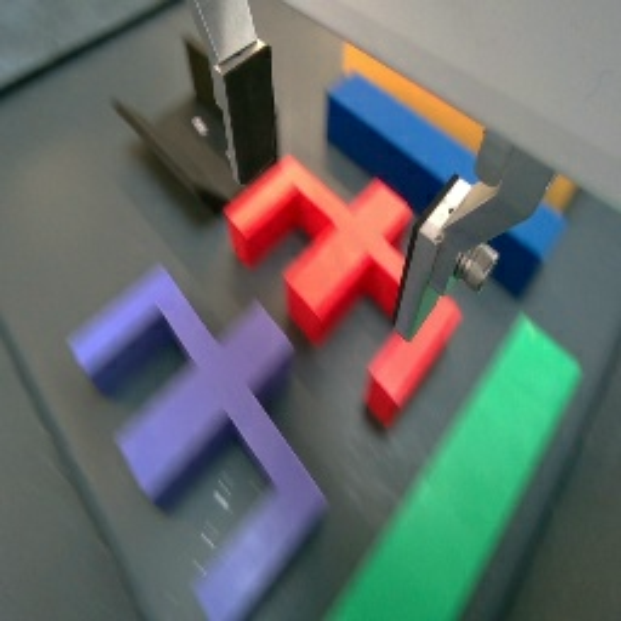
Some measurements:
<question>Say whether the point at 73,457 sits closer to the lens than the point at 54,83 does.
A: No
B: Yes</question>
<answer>B</answer>
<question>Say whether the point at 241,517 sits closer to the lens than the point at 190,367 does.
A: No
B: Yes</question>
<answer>B</answer>
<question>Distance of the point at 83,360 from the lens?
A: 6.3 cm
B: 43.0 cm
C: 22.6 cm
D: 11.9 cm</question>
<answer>C</answer>
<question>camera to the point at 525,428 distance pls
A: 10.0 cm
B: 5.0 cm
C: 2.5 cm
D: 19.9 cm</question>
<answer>D</answer>
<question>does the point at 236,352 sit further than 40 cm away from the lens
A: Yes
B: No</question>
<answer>B</answer>
